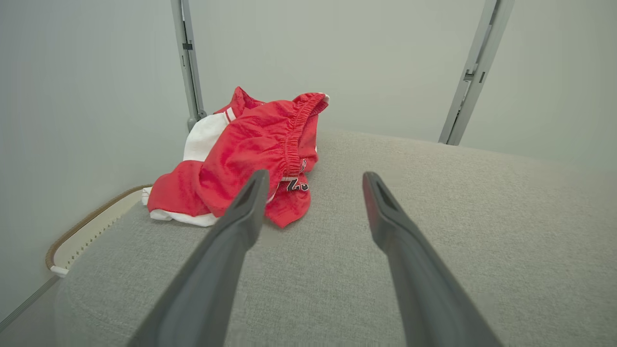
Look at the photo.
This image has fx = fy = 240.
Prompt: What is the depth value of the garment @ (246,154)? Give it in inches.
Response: Roughly 11.9 in.

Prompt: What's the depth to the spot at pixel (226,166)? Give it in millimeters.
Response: Somewhere near 302 mm.

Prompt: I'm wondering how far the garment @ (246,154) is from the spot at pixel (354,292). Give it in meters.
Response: My estimate is 0.201 m.

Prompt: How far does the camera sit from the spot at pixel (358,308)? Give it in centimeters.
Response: Close to 21.2 cm.

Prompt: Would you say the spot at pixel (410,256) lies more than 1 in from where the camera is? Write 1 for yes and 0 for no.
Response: 1

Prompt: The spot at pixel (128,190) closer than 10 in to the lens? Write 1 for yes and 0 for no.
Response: 0

